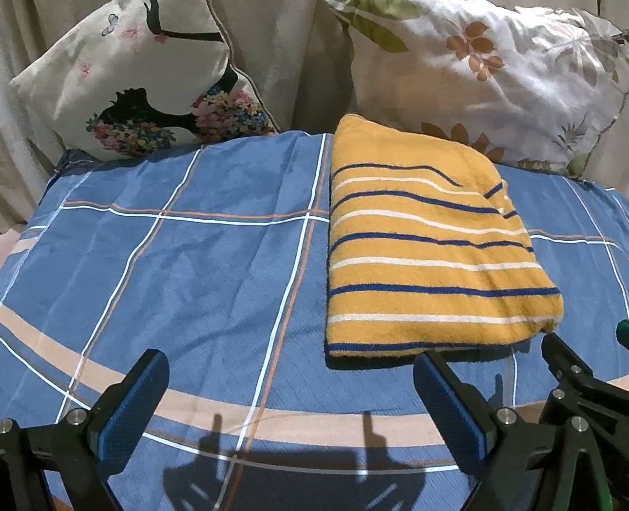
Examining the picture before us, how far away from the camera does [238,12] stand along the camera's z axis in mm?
300

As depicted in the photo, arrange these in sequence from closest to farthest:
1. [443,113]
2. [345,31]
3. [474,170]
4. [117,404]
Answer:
1. [117,404]
2. [474,170]
3. [345,31]
4. [443,113]

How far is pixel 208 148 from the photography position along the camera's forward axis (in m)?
0.41

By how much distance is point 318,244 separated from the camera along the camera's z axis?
0.964 feet

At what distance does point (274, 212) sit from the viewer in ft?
1.06

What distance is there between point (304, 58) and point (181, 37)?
6.98 inches

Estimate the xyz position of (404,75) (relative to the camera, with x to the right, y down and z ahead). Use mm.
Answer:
(120, -230, 324)

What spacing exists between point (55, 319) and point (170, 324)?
164 mm

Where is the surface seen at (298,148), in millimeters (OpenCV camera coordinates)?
(-20, -148, 397)

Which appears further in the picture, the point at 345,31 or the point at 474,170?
the point at 345,31

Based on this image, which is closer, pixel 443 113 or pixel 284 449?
pixel 284 449

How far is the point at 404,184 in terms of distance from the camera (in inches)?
9.88

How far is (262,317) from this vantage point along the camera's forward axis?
24.9 centimetres

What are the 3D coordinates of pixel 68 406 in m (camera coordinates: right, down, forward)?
(-0.231, 0.145, 0.186)

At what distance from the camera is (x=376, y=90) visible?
362mm

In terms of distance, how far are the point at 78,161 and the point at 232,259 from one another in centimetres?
44.7

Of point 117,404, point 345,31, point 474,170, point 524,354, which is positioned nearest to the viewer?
point 117,404

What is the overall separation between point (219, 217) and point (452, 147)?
0.28 m

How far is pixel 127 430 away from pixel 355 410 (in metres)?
0.17

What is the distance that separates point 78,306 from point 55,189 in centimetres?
31.0

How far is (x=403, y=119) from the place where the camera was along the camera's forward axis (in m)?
0.39

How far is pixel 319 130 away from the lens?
48.1 centimetres
